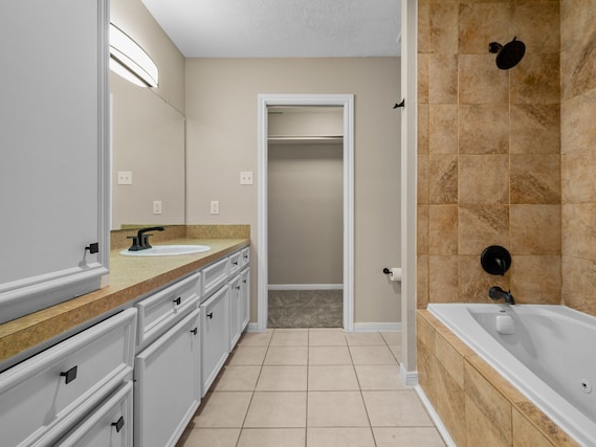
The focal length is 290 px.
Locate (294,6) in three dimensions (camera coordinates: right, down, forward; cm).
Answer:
(-2, -148, 197)

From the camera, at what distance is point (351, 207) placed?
2.53 meters

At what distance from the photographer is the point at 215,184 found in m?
2.61

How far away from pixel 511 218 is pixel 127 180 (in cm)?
228

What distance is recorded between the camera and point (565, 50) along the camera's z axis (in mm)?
1551

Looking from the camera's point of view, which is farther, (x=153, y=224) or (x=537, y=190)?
(x=153, y=224)

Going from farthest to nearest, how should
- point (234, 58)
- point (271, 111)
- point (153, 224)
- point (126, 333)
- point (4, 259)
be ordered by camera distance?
point (271, 111) > point (234, 58) > point (153, 224) > point (126, 333) > point (4, 259)

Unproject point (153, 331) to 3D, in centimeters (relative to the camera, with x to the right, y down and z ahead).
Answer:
(-49, 37, 101)

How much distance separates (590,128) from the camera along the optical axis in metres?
1.40

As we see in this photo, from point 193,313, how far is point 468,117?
179cm

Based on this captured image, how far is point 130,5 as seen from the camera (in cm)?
188

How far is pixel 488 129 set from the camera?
161cm

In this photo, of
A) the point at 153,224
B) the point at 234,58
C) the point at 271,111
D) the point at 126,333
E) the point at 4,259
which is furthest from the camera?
the point at 271,111

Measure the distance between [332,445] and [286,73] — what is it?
2665 millimetres

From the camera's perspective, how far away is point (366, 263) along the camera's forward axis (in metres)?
2.54

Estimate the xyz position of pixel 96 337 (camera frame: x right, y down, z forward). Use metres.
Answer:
(-0.50, 0.28, 0.73)

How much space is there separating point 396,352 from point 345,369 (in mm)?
479

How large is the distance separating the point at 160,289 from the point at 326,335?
1.75 m

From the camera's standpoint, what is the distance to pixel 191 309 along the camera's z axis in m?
1.33

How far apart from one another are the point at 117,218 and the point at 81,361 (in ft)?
4.03

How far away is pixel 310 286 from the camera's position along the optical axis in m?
4.13

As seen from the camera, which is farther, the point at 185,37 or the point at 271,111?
the point at 271,111

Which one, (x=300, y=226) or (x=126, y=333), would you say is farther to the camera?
(x=300, y=226)
